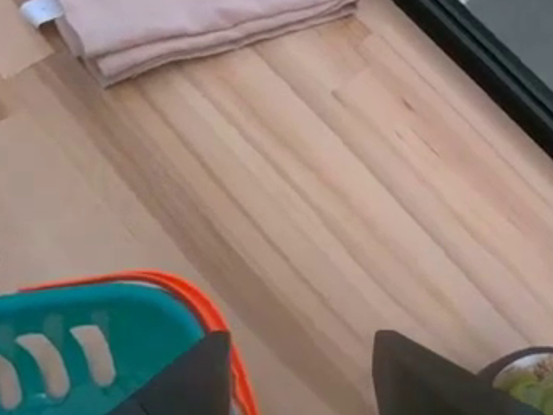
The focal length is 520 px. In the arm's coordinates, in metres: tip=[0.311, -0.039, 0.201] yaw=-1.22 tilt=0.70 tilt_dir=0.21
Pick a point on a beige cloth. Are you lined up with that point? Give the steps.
Beige cloth: pixel (153, 15)
Where the gripper would land if lowered vertically: (248, 394)
Gap right in the image ≈ -0.067 m
Gap up in the image ≈ 0.265 m
Image right, in the arm's axes = (cos(yaw), sin(yaw)) = (cos(-1.22), sin(-1.22)) = (0.344, -0.939)
Image up, in the arm's axes = (-sin(yaw), cos(yaw)) = (0.939, 0.344)
Move = gap right * image right + gap up * image up = -0.067 * (0.344, -0.939) + 0.265 * (0.939, 0.344) = (0.226, 0.154) m
New position = tip + move = (0.311, -0.039) + (0.226, 0.154) = (0.537, 0.115) m
Length of the move = sqrt(0.226^2 + 0.154^2) = 0.273 m
Lined up (within 0.02 m)? 0.273 >= 0.02, so no
